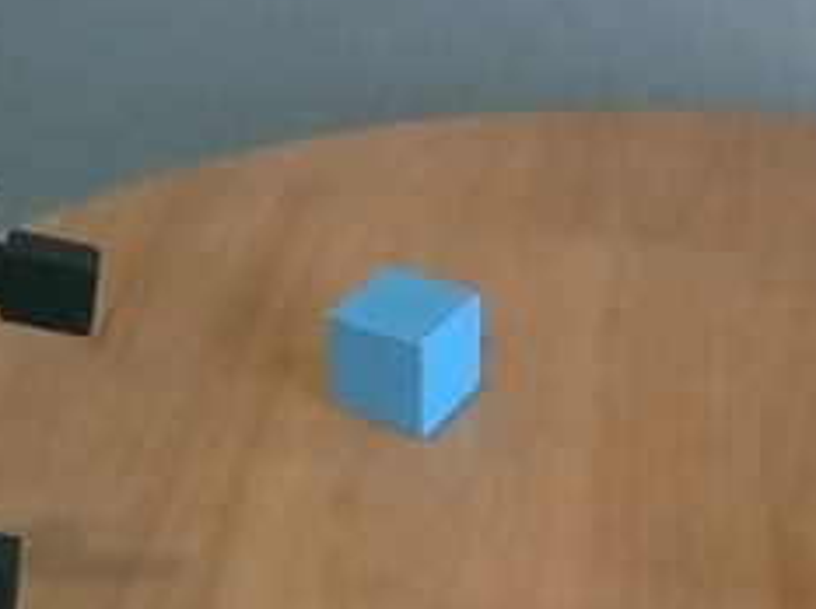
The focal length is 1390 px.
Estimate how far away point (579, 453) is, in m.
0.372
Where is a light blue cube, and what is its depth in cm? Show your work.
Position in the image: (408, 330)
Endpoints: (404, 271), (404, 432)
Size in the image = 432 - 271 = 161 px
True size: about 4.5 cm
Distance = focal length * true size / size in the image = 1390 * 4.5 / 161 = 38.9 cm
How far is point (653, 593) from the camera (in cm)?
33.0
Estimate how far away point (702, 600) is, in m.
0.330
